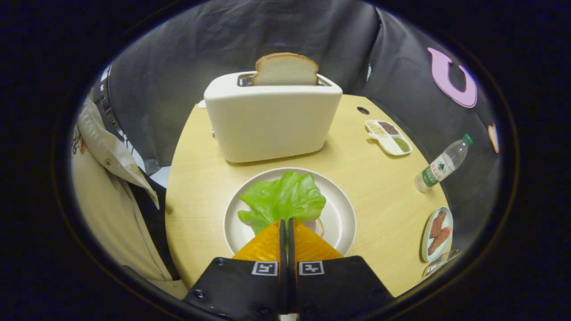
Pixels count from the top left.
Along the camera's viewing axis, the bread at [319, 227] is 20.2 centimeters out.
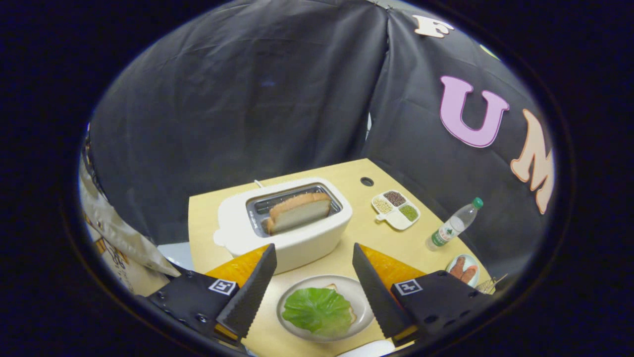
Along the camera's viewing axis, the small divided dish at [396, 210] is 47.8 centimeters out.
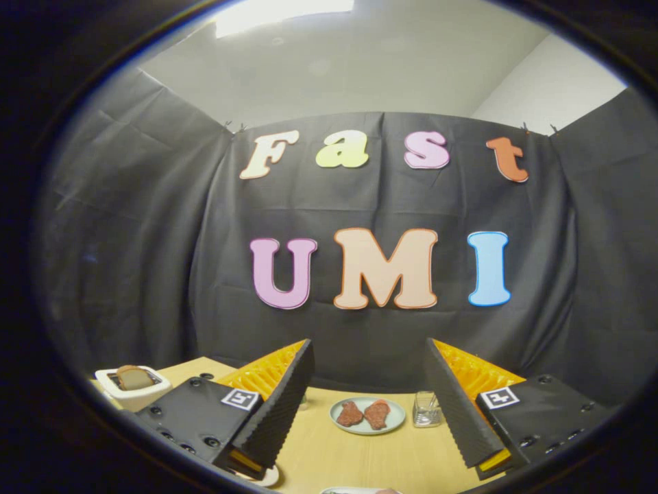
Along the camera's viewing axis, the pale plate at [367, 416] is 41.9 centimeters out.
